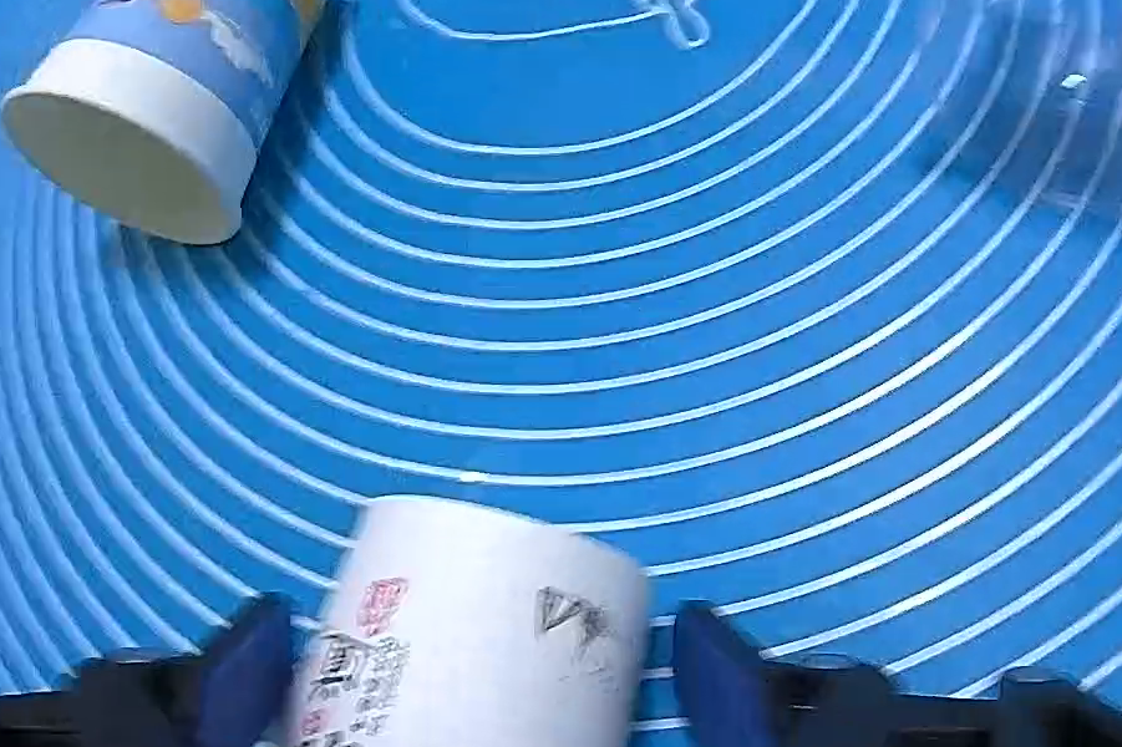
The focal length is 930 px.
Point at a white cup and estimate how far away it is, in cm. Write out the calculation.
Position in the image: (468, 674)
Edges: (295, 685), (625, 741)
Apparent size = sqrt((625 - 295)**2 + (741 - 685)**2) = 335 px
True size ~ 4.5 cm
Depth = focal length * true size / apparent size = 930 * 4.5 / 335 = 12.5 cm
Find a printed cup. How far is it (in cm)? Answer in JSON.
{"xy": [150, 112], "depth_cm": 18.6}
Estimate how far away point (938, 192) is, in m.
0.168
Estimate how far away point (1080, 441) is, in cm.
14.4
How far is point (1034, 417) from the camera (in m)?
0.148
